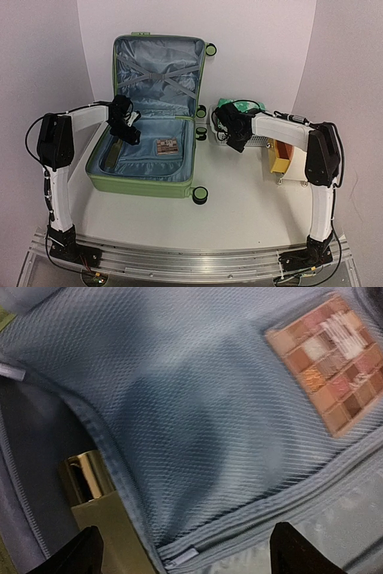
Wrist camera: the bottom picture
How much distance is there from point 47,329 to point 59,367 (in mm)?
37

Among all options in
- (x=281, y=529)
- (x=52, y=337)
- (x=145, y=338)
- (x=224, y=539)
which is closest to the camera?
(x=281, y=529)

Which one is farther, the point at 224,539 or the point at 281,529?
the point at 224,539

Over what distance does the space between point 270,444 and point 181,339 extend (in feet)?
0.359

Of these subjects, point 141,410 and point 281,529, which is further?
point 141,410

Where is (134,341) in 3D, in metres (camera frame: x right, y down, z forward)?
(-0.042, -0.066, 0.153)

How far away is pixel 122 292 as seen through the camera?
111 mm

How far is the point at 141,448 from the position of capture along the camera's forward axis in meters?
0.185

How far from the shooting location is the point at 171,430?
0.598 ft

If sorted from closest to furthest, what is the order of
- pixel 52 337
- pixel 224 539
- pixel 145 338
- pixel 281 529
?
pixel 281 529 → pixel 52 337 → pixel 145 338 → pixel 224 539

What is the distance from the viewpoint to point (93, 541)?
0.086m

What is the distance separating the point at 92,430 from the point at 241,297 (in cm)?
16.6

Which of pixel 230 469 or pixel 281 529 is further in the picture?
pixel 230 469

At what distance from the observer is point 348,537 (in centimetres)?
15.7

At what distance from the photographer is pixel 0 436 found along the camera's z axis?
10.6cm

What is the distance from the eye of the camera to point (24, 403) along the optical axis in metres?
0.132

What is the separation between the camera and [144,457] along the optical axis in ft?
0.606

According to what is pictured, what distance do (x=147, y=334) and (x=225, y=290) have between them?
0.214 ft

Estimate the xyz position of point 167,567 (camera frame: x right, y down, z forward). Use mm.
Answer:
(-21, 126, 179)

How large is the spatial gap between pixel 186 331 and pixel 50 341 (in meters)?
0.101

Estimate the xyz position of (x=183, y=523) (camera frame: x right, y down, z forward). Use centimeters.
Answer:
(-0.6, 7.9, 17.9)

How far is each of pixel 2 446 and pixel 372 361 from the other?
0.300 meters

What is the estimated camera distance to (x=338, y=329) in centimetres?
15.6
